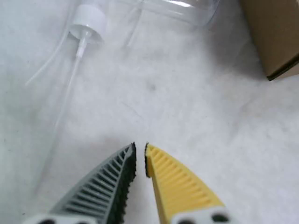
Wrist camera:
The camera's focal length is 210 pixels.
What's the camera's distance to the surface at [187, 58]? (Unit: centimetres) roughly 15.6 cm
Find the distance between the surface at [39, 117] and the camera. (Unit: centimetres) roughly 15.7 cm
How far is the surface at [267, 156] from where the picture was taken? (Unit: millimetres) roughly 139 mm
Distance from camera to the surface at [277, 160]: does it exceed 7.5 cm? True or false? true
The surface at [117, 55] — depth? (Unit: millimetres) roughly 161 mm
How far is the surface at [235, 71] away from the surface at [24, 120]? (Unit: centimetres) roughly 15.9 cm
